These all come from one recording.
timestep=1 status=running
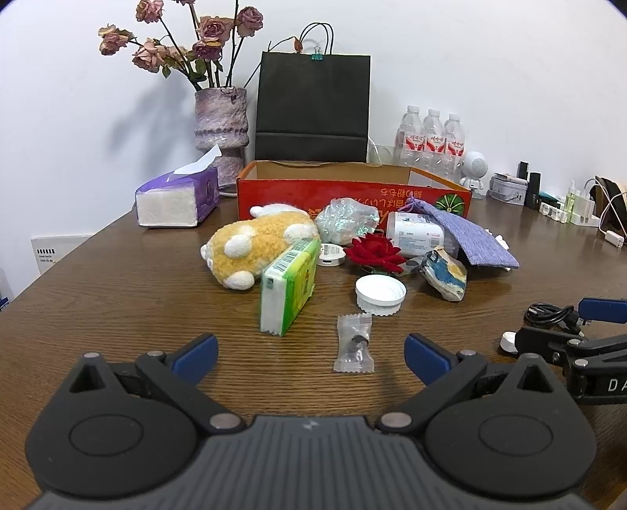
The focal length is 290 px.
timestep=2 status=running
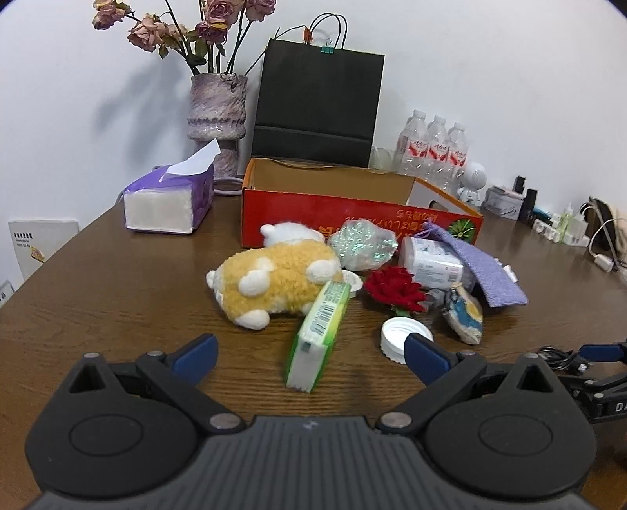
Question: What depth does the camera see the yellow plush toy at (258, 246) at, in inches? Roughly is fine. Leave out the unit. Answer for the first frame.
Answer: 9

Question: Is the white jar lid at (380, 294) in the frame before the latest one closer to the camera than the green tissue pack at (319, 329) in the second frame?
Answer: No

